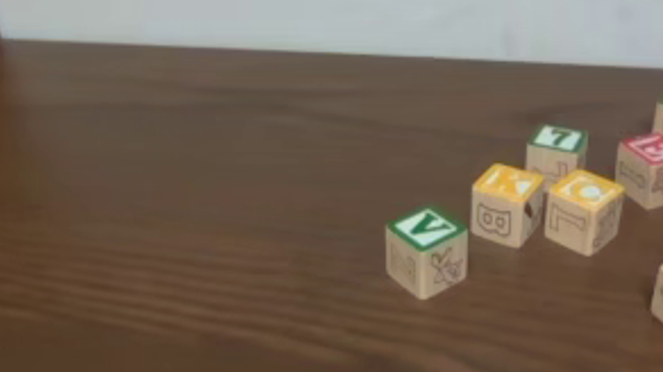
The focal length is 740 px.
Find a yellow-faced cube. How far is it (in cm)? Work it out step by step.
Position in the image: (584, 196)
Endpoints: (570, 246), (596, 176)
Span in the image = sqrt((596 - 570)^2 + (246 - 176)^2) = 75 px
Real span ≈ 4.0 cm
Distance from the camera = focal length * real span / span in the image = 740 * 4.0 / 75 = 39.5 cm
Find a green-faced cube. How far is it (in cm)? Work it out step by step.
Position in the image: (423, 234)
Endpoints: (426, 207), (426, 298)
Span in the image = 298 - 207 = 91 px
Real span ≈ 4.5 cm
Distance from the camera = focal length * real span / span in the image = 740 * 4.5 / 91 = 36.6 cm
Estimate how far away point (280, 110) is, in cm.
55.7
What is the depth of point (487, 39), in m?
0.610
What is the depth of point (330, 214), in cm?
43.3
